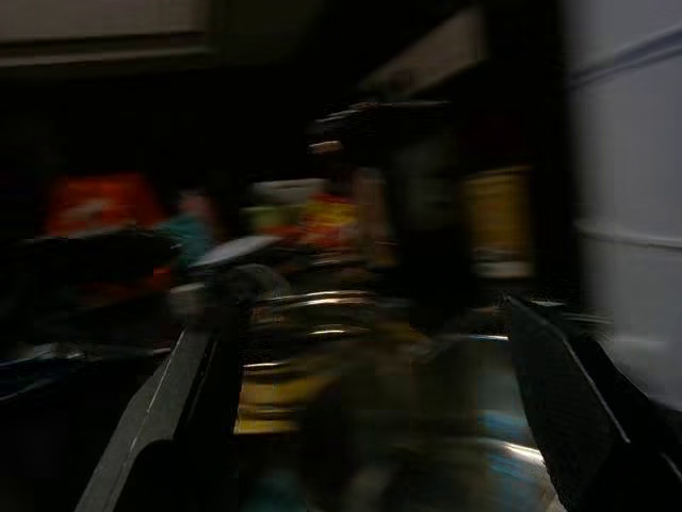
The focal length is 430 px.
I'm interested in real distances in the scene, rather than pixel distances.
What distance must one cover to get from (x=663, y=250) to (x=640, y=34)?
5.12 inches

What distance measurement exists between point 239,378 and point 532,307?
2.60 inches

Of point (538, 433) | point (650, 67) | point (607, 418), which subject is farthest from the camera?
point (650, 67)

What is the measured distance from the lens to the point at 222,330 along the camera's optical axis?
0.084m

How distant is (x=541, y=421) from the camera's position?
8.7 centimetres

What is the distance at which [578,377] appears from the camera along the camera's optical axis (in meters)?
0.074

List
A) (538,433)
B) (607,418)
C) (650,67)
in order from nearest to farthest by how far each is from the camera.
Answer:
(607,418) < (538,433) < (650,67)

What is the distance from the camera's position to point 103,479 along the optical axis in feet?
0.200

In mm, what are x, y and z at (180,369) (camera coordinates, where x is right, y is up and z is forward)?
(-27, -21, 74)

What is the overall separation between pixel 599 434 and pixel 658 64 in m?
0.267

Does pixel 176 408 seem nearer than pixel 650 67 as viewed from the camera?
Yes

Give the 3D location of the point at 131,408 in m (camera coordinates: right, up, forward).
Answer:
(-0.033, -0.026, 0.069)

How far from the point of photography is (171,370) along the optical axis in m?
0.074

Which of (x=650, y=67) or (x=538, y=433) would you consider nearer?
(x=538, y=433)

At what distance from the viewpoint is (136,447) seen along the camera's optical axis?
0.205 feet

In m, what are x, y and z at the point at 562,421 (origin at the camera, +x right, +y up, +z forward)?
(0.041, -0.032, 0.078)

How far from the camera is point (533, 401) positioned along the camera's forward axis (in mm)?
91

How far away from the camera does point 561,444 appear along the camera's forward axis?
7.9 cm

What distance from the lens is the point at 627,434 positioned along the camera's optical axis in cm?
6.4

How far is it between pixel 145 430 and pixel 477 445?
0.198 m

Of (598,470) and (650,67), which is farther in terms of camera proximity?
(650,67)

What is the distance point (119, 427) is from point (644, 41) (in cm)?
32.1
